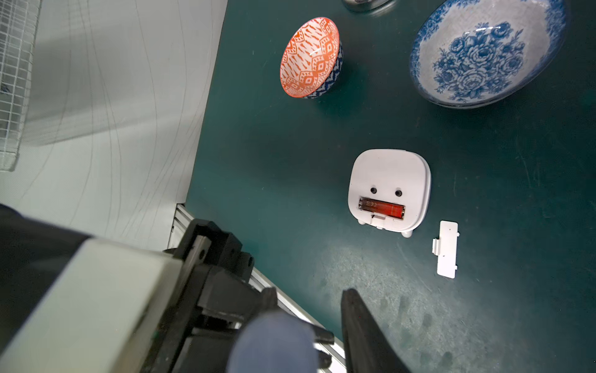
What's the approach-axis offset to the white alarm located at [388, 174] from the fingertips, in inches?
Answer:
6.8 inches.
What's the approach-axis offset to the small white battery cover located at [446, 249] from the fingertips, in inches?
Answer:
4.8 inches.
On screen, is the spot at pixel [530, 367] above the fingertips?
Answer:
No.
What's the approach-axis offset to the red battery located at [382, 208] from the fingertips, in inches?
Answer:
6.1 inches.
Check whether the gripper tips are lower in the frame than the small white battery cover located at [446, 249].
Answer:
Yes.
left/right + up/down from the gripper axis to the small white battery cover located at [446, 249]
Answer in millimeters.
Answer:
Right by 163 millimeters; down by 83 millimeters.
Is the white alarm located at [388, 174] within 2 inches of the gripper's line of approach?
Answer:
No.
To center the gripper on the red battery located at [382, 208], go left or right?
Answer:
Right.
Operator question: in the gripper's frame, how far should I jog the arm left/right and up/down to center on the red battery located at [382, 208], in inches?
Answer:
Right by 3.8 inches; down by 2.1 inches.
